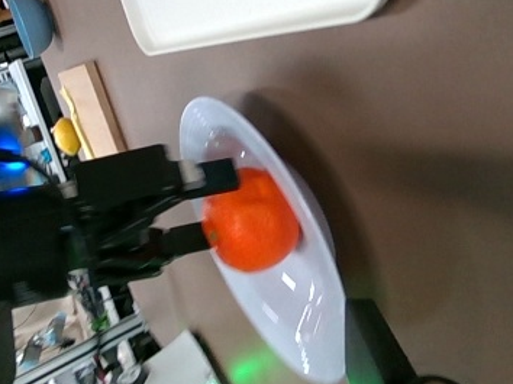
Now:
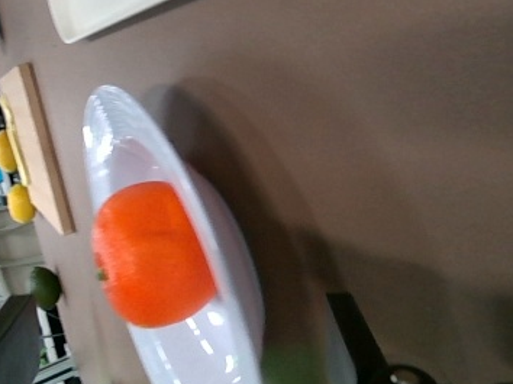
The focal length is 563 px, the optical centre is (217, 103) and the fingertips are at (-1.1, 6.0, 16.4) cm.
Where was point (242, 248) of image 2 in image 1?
[318, 210]
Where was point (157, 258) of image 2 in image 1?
[255, 219]
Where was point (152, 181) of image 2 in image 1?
[248, 165]
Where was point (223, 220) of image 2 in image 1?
[304, 191]
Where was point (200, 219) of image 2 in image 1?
[291, 190]
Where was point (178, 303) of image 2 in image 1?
[274, 251]
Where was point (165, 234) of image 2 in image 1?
[259, 201]
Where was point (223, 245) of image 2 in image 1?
[308, 208]
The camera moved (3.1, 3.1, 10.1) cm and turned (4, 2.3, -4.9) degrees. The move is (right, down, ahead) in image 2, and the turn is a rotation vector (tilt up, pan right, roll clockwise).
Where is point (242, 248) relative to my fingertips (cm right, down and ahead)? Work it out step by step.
Match in image 1: (318, 210)
Lens distortion: small
Corrected for the turn = (318, 210) rotated by (-4, -2.3, 4.9) degrees = (285, 258)
Shift in x = 285 - 242 = 43 px
Pixels from centre = 285 - 217 = 68 px
Depth = (focal length × move right - pixels from centre × move ahead) / shift = (563 × 3.1 - 68 × 10.1) / 43 = (1745.3 - 686.8) / 43 = 1058.5 / 43 = 24.6 cm
Right of the camera = (x - centre x) × depth / focal length = (242 - 217) × 24.6 / 563 = 1.1 cm
Down from the camera = (y - centre y) × depth / focal length = (248 - 103) × 24.6 / 563 = 6.3 cm
From the fingertips = (right, down, depth) - fingertips = (1.1, 6.3, 24.6) - (-1.1, 6.0, 16.4) = (2.2, 0.3, 8.2) cm
Between the fingers? no
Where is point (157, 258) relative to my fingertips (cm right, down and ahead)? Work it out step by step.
Match in image 1: (255, 219)
Lens distortion: small
Corrected for the turn = (255, 219) rotated by (-4, -2.3, 4.9) degrees = (221, 262)
Shift in x = 221 - 157 = 64 px
Pixels from centre = 221 - 217 = 4 px
Depth = (focal length × move right - pixels from centre × move ahead) / shift = (563 × 3.1 - 4 × 10.1) / 64 = (1745.3 - 40.4) / 64 = 1704.9 / 64 = 26.6 cm
Right of the camera = (x - centre x) × depth / focal length = (157 - 217) × 26.6 / 563 = -2.8 cm
Down from the camera = (y - centre y) × depth / focal length = (258 - 103) × 26.6 / 563 = 7.3 cm
From the fingertips = (right, down, depth) - fingertips = (-2.8, 7.3, 26.6) - (-1.1, 6.0, 16.4) = (-1.7, 1.3, 10.2) cm
Between the fingers? no
